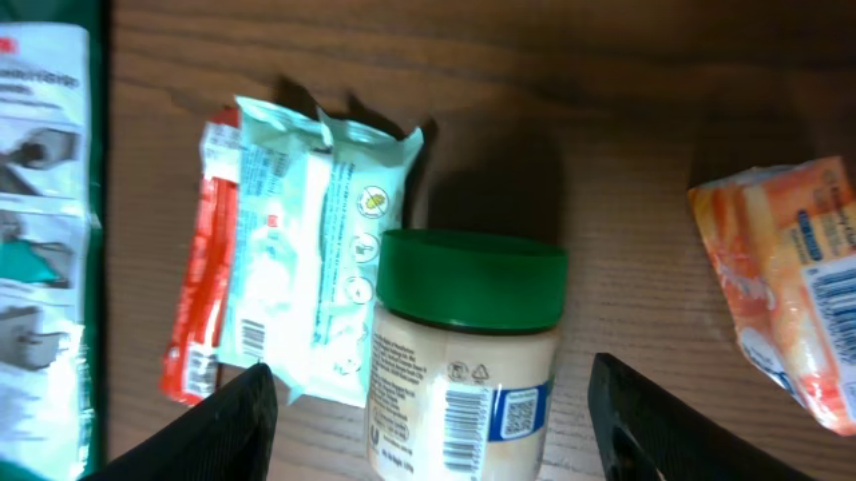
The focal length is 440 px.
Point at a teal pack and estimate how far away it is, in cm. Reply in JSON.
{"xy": [325, 167], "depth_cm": 17.3}
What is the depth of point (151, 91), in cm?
21.9
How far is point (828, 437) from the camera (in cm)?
16.5
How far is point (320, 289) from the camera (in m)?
0.184
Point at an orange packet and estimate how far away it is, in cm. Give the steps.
Position in the image: (189, 380)
Edge pixels: (185, 403), (223, 110)
Size in the image = sqrt((223 - 185)^2 + (403 - 110)^2) = 295 px
Real size: about 15.0 cm
Distance = focal length * real size / size in the image = 440 * 15.0 / 295 = 22.4 cm
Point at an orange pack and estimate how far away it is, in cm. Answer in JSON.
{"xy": [773, 213], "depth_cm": 11.9}
